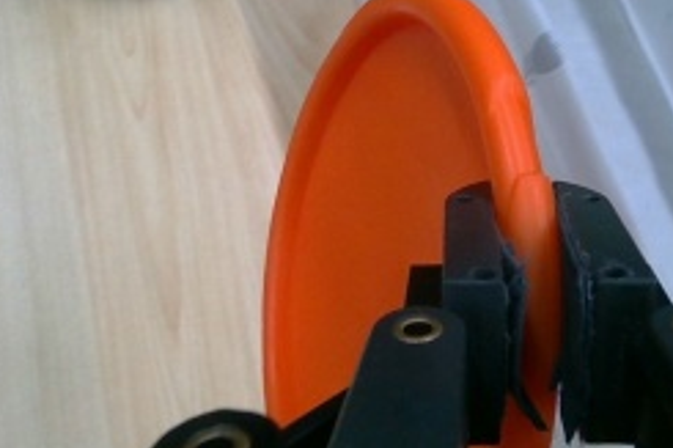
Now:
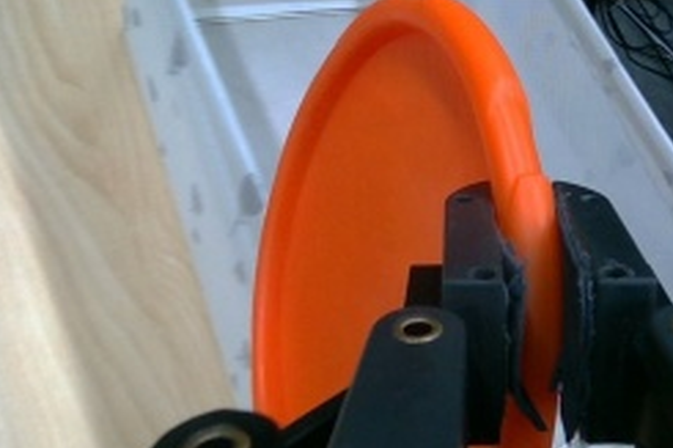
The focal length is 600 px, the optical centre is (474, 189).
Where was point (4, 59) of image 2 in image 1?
out of view
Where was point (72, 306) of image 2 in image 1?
hidden
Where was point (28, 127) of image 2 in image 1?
[266, 22]
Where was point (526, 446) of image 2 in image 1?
on the gripper
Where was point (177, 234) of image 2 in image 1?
hidden
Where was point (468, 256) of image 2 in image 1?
on the gripper
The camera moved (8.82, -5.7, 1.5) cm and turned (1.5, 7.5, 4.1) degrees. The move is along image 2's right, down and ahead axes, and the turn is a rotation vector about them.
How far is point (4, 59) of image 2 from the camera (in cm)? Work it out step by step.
Match in image 1: out of view, so can't triangulate
Estimated depth ≈ 42.5 cm
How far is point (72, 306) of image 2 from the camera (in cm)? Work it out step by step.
Match in image 1: hidden, so can't triangulate
Estimated depth ≈ 37.4 cm
